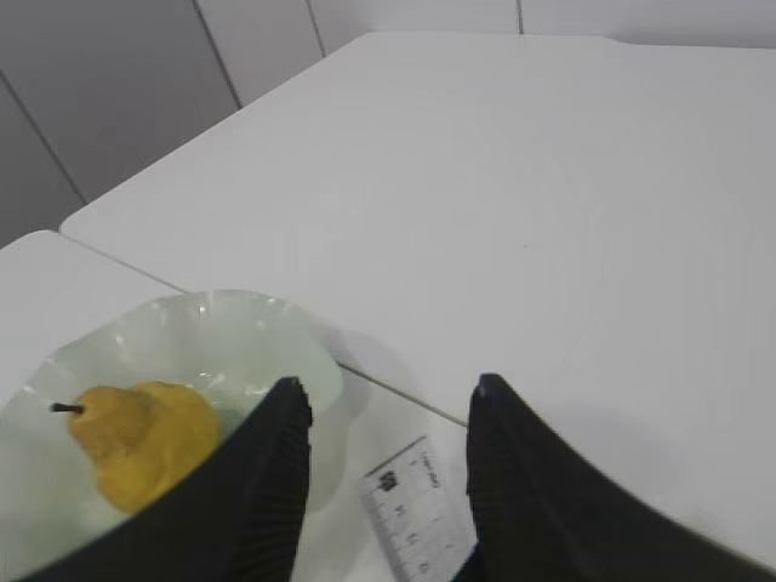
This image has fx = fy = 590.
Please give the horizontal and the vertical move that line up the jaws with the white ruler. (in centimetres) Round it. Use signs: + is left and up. -1, -8
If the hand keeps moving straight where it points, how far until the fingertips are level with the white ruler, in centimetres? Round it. 4
